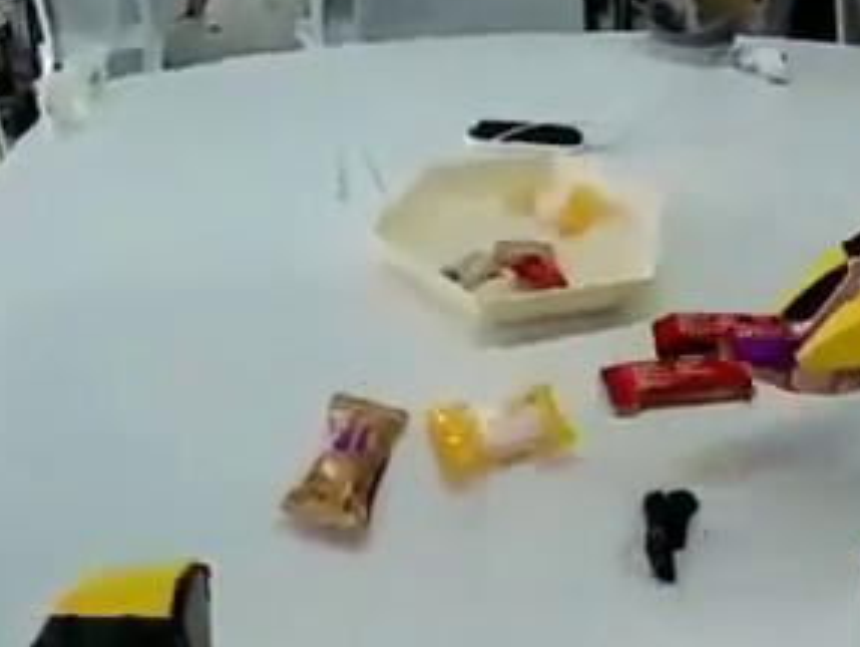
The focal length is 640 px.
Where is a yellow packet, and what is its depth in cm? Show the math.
Location: (473, 437)
Edge pixels: (434, 448), (562, 415)
Size in the image = sqrt((562 - 434)**2 + (448 - 415)**2) = 132 px
Actual size ~ 6.9 cm
Distance from the camera = focal length * actual size / size in the image = 640 * 6.9 / 132 = 33.5 cm
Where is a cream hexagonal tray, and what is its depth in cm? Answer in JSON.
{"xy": [455, 212], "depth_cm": 51.5}
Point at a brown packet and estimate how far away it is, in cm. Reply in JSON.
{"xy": [335, 498], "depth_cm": 27.0}
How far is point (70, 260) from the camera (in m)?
0.451
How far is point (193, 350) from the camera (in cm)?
37.3
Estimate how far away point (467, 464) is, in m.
0.304
